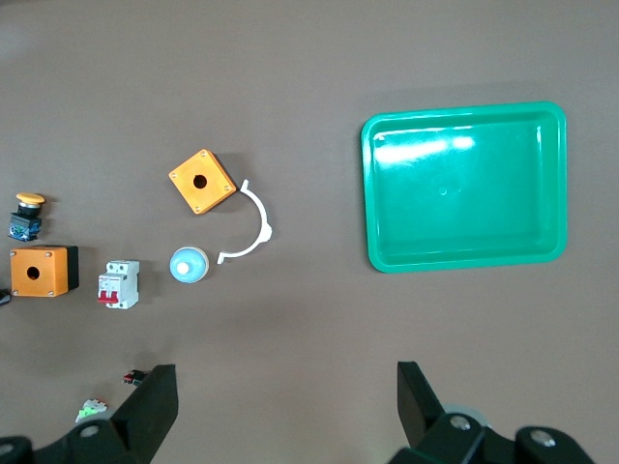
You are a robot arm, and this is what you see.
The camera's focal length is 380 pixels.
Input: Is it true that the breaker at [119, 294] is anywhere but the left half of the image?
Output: no
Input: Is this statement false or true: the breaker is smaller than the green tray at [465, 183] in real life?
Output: true
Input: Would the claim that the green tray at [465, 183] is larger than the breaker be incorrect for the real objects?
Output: no
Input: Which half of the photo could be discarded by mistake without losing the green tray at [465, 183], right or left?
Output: left
